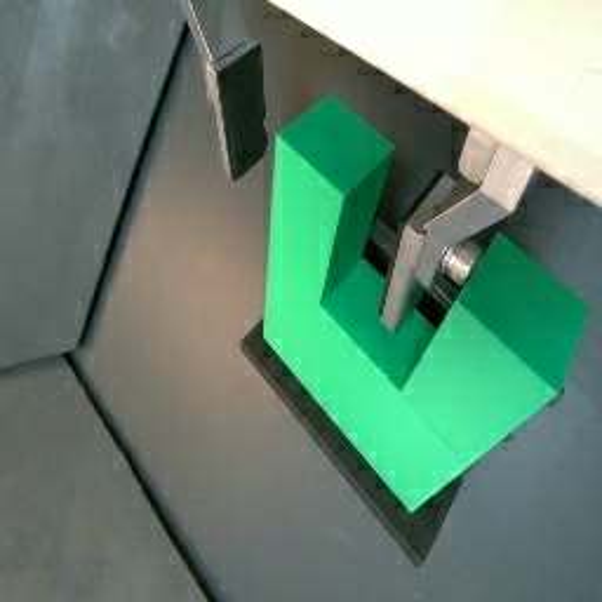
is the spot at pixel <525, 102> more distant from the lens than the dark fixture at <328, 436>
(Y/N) N.
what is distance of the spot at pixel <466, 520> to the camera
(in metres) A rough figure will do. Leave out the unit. 0.19
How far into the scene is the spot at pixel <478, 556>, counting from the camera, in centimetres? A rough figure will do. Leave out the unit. 19
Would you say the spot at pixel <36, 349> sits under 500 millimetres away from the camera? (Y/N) Y.
